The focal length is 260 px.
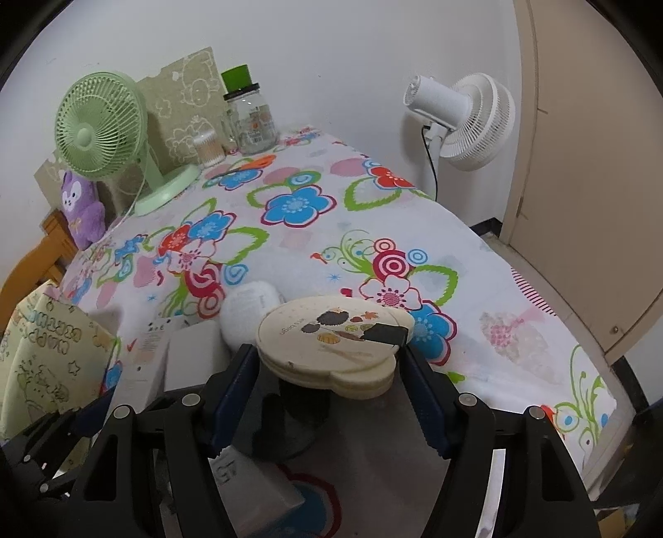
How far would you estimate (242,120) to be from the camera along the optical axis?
38.7cm

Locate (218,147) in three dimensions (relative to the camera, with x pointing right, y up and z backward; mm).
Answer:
(-242, 297, -462)

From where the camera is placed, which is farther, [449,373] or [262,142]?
[262,142]

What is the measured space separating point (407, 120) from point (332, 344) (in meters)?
0.76

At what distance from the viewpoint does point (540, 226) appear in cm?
83.0

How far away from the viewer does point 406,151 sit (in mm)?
695

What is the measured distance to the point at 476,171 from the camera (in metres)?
0.83

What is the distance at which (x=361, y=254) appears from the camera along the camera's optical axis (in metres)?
0.20

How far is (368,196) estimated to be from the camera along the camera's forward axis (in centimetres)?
25.1

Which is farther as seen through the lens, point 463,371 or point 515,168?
point 515,168

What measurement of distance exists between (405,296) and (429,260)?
3.8 cm

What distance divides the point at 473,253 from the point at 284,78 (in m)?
0.58

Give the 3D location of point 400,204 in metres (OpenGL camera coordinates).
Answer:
(0.069, 0.077, -0.233)

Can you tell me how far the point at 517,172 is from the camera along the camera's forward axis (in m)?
0.82

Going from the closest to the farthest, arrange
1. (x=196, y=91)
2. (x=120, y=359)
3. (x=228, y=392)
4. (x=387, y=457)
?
1. (x=228, y=392)
2. (x=387, y=457)
3. (x=120, y=359)
4. (x=196, y=91)

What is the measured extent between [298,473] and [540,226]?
1.25 m

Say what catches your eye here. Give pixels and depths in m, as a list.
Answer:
- round cream compact case (332, 348): 0.109 m

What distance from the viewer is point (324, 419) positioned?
0.12 m
